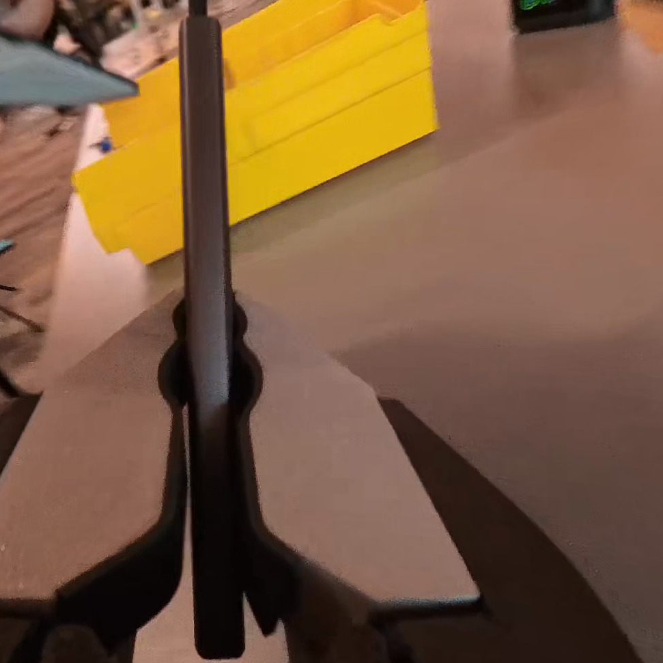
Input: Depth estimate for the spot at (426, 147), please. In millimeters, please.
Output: 454 millimeters
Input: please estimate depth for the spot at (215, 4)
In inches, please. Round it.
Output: 52 inches
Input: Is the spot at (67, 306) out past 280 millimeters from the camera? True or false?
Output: true
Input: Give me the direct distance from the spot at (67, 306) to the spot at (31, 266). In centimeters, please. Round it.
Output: 253 centimeters
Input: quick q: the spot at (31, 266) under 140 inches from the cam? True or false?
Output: true
